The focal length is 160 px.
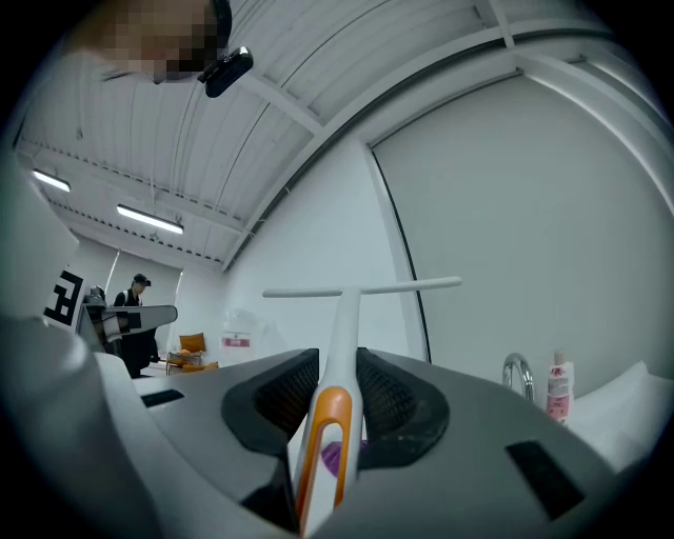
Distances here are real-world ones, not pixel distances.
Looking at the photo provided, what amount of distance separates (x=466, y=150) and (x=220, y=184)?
2.456 m

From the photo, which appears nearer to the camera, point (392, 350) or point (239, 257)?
point (392, 350)

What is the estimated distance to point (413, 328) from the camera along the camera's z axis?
52.0 centimetres

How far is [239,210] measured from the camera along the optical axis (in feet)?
6.734

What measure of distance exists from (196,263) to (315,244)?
12.373 ft

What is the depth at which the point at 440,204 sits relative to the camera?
65.1 cm

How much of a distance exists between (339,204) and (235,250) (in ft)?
8.525

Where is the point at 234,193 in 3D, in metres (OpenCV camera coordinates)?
(-1.386, -1.011, 1.777)

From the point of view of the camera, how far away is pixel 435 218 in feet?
2.156

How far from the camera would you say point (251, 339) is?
101.1 cm

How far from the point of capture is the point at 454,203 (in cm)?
60.4

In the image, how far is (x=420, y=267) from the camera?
651mm

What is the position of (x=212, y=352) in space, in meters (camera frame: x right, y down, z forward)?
(-2.667, 1.751, 2.609)

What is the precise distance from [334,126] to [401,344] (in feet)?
5.190

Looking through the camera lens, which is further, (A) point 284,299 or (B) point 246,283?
(B) point 246,283

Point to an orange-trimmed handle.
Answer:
(323, 442)

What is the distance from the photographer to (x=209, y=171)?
55.33 inches

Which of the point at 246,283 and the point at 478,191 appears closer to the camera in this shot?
the point at 478,191
